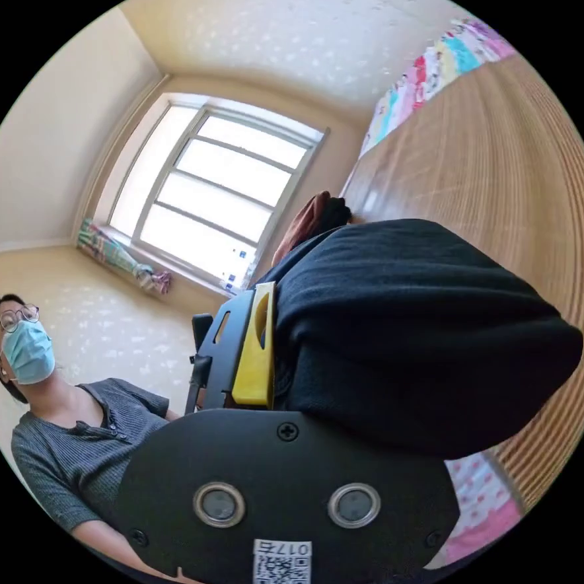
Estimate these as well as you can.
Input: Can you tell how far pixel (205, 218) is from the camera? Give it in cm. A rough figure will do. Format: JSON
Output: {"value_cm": 158}
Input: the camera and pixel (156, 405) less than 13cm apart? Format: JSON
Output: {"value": false}
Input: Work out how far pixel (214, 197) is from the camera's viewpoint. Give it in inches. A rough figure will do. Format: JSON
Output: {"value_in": 61}
